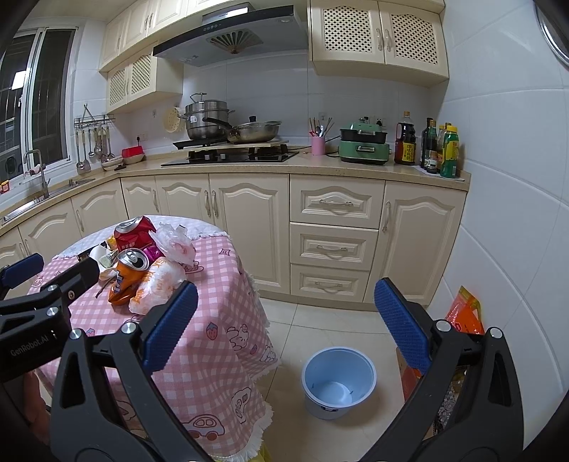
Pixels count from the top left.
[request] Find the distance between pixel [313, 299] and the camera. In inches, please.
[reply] Pixel [313, 299] sits 46.4 in from the camera.
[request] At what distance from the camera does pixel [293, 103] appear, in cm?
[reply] Looking through the camera, pixel [293, 103] is about 131.3 cm away.
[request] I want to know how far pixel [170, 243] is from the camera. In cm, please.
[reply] In camera coordinates, pixel [170, 243] has a depth of 31.3 cm.
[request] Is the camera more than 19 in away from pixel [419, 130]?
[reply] yes
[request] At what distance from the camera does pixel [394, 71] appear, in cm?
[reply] Seen from the camera, pixel [394, 71] lies at a depth of 91.2 cm.
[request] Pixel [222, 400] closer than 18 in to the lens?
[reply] yes
